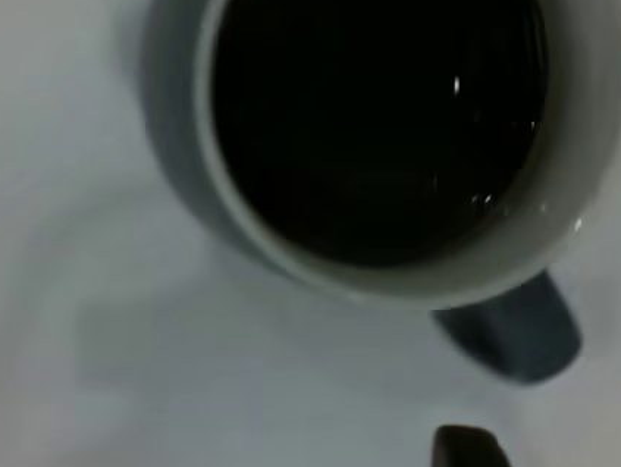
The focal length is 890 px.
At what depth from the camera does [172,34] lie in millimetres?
235

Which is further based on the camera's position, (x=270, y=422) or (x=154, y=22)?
(x=270, y=422)

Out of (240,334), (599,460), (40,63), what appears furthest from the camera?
(599,460)

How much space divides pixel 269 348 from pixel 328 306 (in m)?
0.021

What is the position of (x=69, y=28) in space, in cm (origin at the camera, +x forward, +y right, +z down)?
(23.1, -6.3, -5.3)

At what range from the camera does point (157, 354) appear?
9.86 inches

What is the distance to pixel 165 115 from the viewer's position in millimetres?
239

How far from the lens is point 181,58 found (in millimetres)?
236

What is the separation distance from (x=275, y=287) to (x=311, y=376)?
0.097ft

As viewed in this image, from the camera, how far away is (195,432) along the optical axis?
0.843ft

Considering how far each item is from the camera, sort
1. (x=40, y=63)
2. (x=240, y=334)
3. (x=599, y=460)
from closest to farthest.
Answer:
(x=40, y=63) → (x=240, y=334) → (x=599, y=460)

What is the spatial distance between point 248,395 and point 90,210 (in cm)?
7.0

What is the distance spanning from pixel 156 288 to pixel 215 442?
0.163 feet

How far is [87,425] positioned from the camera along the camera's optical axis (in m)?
0.250

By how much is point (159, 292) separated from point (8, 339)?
0.043m

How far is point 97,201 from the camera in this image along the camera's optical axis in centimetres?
24.0

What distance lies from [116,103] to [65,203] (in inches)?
1.19

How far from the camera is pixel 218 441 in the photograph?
0.849 ft

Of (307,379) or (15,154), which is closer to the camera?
(15,154)

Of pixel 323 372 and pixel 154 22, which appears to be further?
pixel 323 372

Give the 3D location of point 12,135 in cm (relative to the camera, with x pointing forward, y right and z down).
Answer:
(23.2, -7.9, -2.6)

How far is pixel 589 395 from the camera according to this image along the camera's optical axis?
282 mm

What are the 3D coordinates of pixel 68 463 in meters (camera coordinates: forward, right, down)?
(0.250, -0.069, 0.065)
